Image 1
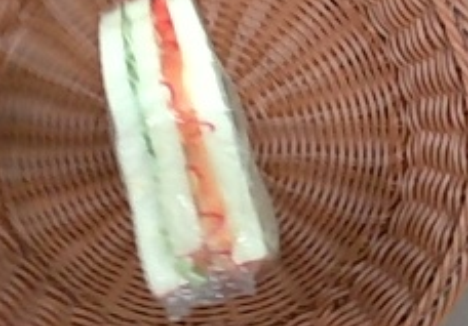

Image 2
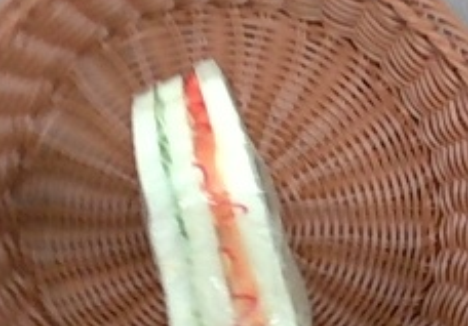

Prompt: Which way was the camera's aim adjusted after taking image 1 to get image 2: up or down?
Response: up

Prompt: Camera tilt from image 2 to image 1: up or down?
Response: down

